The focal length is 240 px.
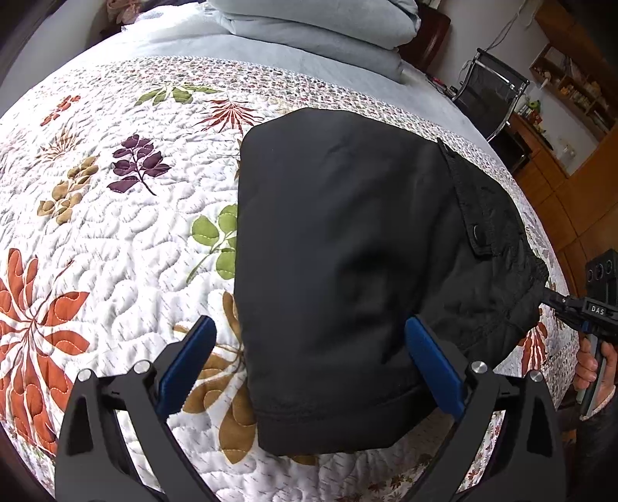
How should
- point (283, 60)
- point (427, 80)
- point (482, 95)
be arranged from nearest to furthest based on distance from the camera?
point (283, 60)
point (482, 95)
point (427, 80)

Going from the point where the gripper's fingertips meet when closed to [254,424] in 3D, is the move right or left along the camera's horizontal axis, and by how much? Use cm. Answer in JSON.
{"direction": "left", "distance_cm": 3.1}

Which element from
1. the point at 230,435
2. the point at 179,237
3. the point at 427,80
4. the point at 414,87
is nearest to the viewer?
the point at 230,435

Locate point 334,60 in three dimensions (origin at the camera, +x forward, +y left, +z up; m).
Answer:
(0.583, -0.080, 0.638)

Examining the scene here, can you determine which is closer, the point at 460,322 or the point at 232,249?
the point at 460,322

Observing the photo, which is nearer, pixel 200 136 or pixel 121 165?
pixel 121 165

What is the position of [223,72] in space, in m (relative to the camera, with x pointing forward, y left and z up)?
(0.342, 0.171, 0.362)

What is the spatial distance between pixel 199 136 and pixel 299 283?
0.722 feet

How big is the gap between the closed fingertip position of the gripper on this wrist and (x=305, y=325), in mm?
36

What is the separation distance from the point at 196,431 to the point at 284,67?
26.14 inches

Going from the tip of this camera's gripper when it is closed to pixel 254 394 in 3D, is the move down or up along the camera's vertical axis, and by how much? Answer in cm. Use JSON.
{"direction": "down", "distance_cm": 2.5}

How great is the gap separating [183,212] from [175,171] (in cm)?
5.3

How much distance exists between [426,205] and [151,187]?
0.721 ft

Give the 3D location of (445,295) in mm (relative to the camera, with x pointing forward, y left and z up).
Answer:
(131, -85, -25)

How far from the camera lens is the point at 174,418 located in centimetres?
9.4

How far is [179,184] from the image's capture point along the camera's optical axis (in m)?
0.18

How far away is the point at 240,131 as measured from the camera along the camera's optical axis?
0.819 ft

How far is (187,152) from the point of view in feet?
0.66

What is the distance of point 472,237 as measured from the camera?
157 mm

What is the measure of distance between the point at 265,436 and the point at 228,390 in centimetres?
4.4

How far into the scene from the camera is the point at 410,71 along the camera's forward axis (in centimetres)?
99.1

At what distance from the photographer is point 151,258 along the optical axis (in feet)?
0.46

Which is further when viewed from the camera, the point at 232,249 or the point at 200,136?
the point at 200,136

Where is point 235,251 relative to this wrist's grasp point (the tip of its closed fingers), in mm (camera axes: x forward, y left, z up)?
(37, 54, 38)

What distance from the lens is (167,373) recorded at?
63 mm

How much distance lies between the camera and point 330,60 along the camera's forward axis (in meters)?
0.57
